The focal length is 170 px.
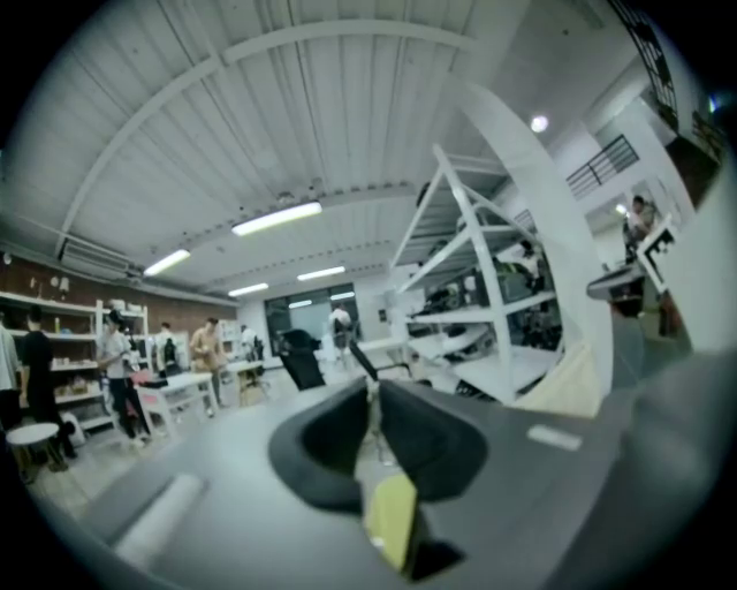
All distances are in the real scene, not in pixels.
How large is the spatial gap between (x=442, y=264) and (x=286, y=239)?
9.469 ft

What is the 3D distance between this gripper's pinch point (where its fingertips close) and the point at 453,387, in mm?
1945

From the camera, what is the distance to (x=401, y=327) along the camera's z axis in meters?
5.115

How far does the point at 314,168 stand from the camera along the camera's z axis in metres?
1.681

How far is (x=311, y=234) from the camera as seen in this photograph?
10.232 feet

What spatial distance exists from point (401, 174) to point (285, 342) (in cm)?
240.1

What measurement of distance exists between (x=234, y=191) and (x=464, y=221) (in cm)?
246.8

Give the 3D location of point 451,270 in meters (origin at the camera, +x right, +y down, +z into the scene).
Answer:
(0.827, -0.261, 1.653)

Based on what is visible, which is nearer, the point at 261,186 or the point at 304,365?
the point at 304,365

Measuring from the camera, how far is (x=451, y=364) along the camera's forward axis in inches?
46.28

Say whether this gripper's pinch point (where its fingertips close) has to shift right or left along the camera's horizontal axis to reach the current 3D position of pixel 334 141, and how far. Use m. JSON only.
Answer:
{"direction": "left", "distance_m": 0.369}

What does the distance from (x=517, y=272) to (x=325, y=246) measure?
3.567m

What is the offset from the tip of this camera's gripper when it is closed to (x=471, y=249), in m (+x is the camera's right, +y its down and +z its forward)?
(0.700, -0.379, 0.983)

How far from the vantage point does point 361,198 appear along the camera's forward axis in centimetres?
219.1

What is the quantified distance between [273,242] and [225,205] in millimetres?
1301

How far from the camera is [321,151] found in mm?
1472

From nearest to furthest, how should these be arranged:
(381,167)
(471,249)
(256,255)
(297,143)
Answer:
1. (471,249)
2. (297,143)
3. (381,167)
4. (256,255)

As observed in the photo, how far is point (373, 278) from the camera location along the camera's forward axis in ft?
17.055

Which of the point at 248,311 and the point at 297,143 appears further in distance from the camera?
the point at 248,311

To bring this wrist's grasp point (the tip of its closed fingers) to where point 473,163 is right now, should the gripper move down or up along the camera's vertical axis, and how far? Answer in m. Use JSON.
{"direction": "up", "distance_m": 0.886}

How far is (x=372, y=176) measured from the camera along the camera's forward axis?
2.004 m

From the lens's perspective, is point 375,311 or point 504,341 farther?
point 375,311

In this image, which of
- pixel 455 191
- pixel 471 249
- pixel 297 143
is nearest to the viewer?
pixel 455 191

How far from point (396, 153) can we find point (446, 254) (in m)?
1.555

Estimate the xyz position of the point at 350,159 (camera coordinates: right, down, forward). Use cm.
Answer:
(-22.4, -155.0, 166.2)

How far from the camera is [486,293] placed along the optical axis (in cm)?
96.6

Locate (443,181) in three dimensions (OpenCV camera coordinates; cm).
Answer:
(46.6, -72.8, 93.5)
